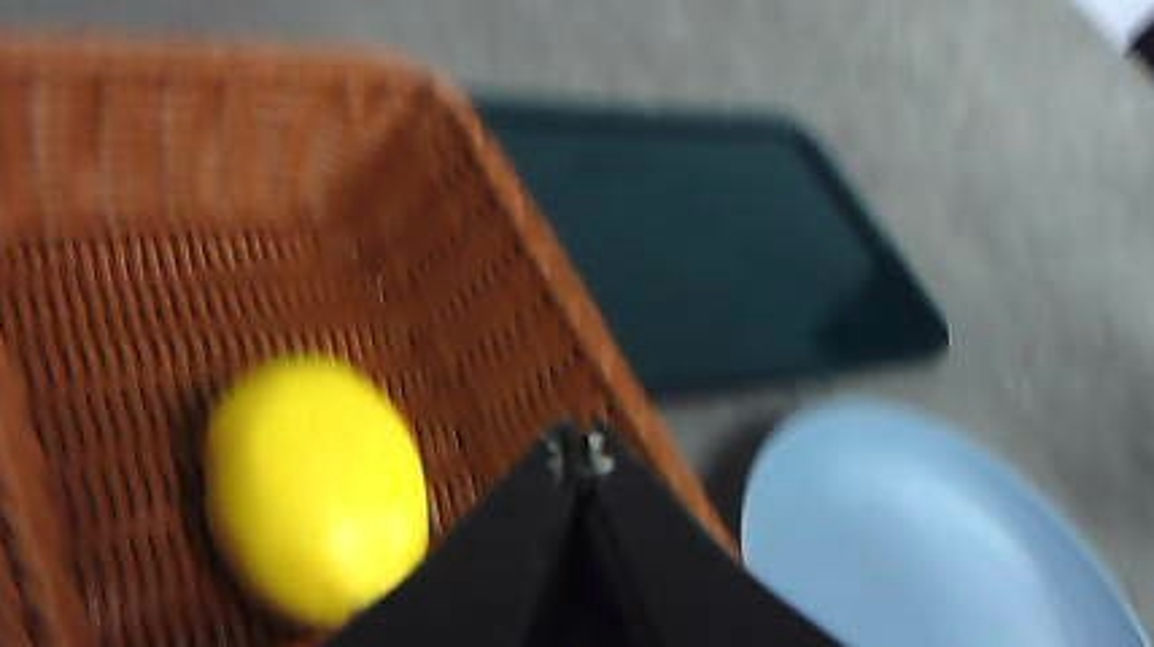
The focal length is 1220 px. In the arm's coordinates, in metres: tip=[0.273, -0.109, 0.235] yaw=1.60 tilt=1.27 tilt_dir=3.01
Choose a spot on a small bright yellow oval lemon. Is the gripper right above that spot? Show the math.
Small bright yellow oval lemon: pixel (314, 489)
Going straight down, the gripper lands: below the image
Gap right in the image: about 0.005 m
Gap up in the image: about 0.107 m
Image right, in the arm's axes = (cos(yaw), sin(yaw)) = (cos(1.60), sin(1.60)) = (-0.029, 1.000)
Image up, in the arm's axes = (-sin(yaw), cos(yaw)) = (-1.000, -0.029)
Move = gap right * image right + gap up * image up = 0.005 * (-0.029, 1.000) + 0.107 * (-1.000, -0.029) = (-0.107, 0.002) m
Target = tip + move = (0.273, -0.109) + (-0.107, 0.002) = (0.166, -0.107) m
Length of the move = sqrt((-0.107)^2 + 0.002^2) = 0.107 m
Lined up (within 0.02 m)? 0.107 >= 0.02, so no
